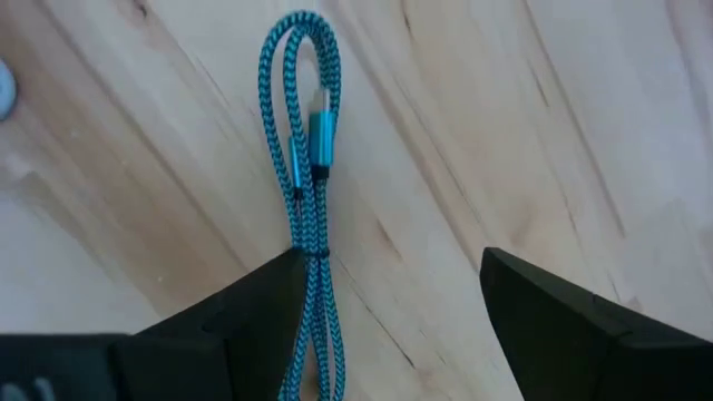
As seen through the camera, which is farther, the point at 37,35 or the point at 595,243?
the point at 595,243

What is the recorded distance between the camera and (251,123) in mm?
130

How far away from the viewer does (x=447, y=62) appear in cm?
14.2

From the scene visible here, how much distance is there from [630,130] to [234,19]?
0.579ft

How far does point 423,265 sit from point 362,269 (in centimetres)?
2.7

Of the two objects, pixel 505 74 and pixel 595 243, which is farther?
pixel 595 243

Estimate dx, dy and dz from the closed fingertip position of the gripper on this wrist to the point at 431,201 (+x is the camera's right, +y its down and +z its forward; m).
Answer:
(0.018, -0.019, 0.040)

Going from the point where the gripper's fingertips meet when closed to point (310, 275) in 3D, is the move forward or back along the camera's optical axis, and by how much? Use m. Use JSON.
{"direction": "forward", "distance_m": 0.021}

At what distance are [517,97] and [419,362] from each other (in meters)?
0.123

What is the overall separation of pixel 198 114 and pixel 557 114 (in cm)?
14.6

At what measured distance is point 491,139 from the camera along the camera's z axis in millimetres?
151

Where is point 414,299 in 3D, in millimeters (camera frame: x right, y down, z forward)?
(23, 42, 154)

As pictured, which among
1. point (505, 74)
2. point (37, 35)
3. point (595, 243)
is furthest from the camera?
point (595, 243)

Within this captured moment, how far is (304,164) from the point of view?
12.3 centimetres

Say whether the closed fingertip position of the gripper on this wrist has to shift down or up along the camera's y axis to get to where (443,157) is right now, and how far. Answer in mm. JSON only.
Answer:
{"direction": "up", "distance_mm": 37}

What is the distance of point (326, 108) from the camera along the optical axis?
12.6cm

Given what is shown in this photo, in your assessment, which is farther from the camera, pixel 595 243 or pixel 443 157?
pixel 595 243

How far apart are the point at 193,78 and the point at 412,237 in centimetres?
10.2

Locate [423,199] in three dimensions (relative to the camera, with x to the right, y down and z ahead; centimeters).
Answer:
(2.6, -0.1, 14.9)

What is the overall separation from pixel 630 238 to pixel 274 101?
0.177 m

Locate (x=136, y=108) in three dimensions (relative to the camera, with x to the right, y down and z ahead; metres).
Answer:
(-0.077, -0.032, 0.122)

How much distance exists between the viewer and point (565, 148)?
0.159 m

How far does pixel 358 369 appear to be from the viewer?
154 mm

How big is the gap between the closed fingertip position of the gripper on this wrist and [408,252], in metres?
0.043

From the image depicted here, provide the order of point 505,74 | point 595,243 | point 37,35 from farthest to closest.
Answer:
point 595,243 → point 505,74 → point 37,35

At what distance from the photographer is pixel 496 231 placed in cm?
15.8

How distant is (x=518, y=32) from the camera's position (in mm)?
147
